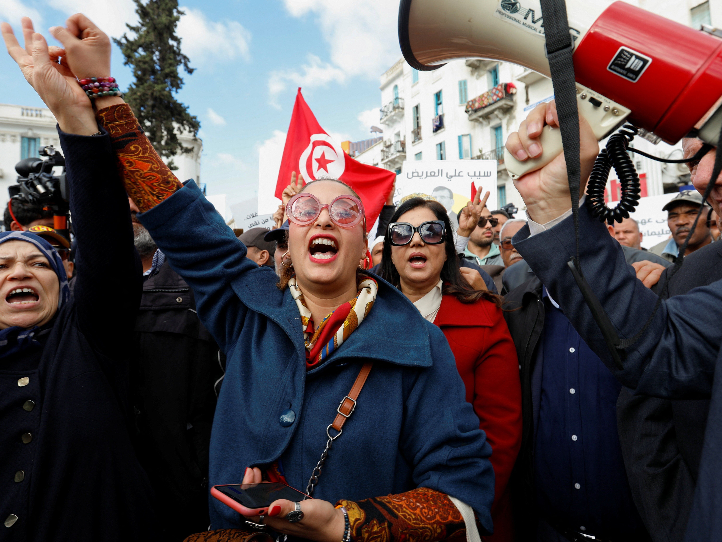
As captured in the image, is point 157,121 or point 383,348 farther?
point 157,121

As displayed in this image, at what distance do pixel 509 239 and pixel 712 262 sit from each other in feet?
12.3

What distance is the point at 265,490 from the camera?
53.3 inches

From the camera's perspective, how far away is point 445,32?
1360 millimetres

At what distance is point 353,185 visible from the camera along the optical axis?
5.52m

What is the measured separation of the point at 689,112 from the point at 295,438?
54.3 inches

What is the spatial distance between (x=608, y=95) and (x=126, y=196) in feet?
5.05

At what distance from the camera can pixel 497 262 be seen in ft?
23.7

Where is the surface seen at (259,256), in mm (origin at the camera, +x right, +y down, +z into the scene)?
(-874, -122, 4137)

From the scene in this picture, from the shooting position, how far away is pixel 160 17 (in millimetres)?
18835

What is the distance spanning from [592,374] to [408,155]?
3107 cm

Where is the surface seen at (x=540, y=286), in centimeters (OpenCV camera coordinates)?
(94, 8, 254)

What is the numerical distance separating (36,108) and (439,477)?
132ft

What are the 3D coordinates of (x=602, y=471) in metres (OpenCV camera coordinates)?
(1.08, 0.90, 2.18)

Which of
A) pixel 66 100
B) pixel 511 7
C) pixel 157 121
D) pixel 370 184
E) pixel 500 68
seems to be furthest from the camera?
pixel 500 68

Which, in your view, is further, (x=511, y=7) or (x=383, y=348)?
(x=383, y=348)

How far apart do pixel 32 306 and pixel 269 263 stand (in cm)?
255

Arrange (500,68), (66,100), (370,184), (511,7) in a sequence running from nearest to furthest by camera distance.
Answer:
(511,7), (66,100), (370,184), (500,68)

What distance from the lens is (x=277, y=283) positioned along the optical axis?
6.45ft

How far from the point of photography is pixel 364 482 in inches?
60.3

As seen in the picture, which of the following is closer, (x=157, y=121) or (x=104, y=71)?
(x=104, y=71)

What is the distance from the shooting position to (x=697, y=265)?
195 cm

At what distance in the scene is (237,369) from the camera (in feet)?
5.46
